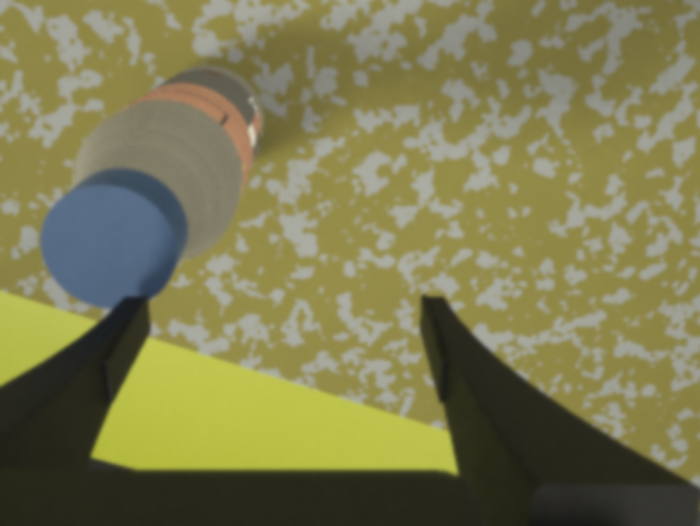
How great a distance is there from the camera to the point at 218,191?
0.165 m

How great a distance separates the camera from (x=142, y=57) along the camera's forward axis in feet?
0.817

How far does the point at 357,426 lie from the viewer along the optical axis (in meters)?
0.335

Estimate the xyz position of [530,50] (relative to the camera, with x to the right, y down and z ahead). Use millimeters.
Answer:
(76, -91, 257)

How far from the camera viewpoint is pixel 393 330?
0.311 meters

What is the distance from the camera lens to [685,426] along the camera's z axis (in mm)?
345

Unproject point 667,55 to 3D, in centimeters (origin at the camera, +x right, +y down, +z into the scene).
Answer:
(13.5, -8.9, 26.1)

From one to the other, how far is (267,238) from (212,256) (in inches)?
1.08

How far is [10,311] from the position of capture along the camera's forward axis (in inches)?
11.65

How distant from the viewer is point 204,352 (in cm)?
31.1

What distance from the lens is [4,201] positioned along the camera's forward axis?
0.272 metres

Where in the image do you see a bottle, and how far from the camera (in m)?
(151,187), 0.137 m
